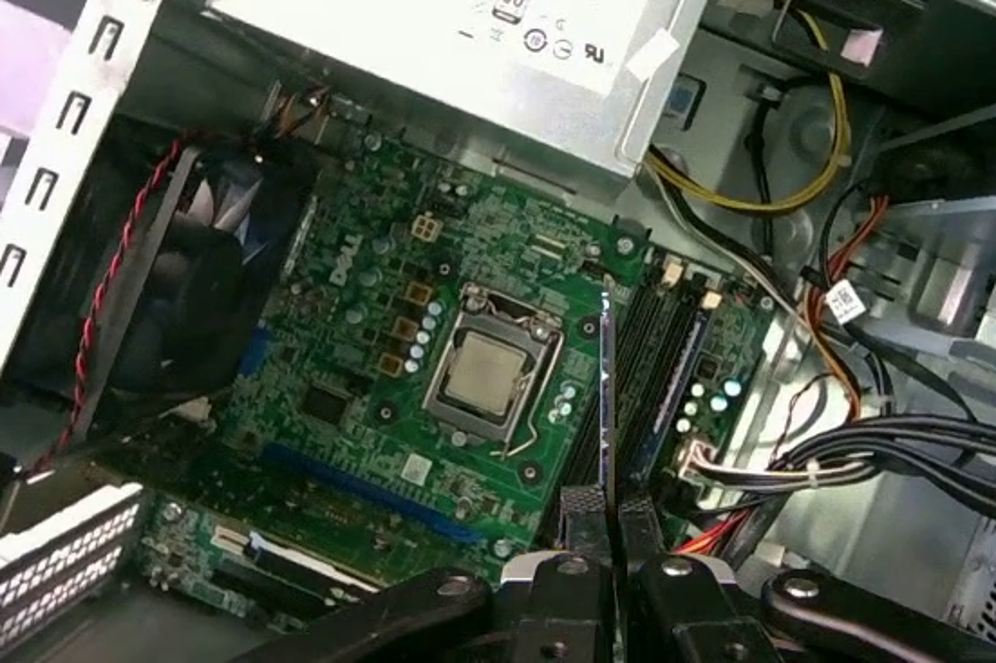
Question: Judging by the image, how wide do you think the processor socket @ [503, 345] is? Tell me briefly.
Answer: About 0.049 meters.

